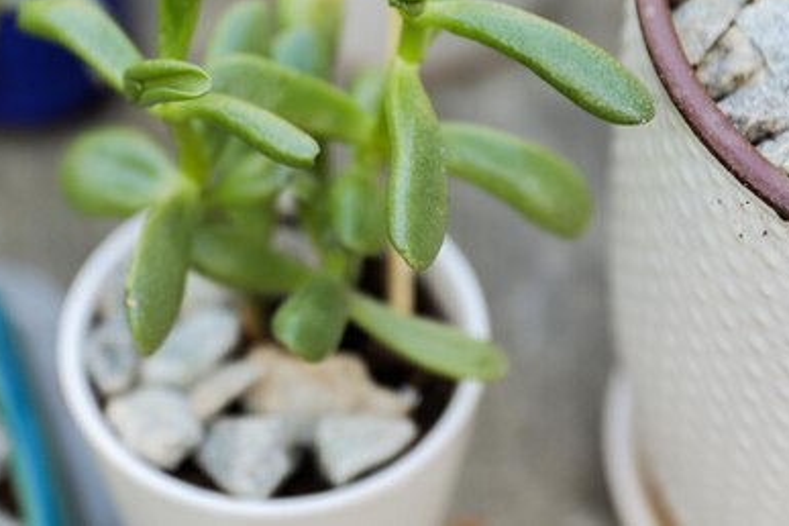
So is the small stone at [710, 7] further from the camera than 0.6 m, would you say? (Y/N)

N

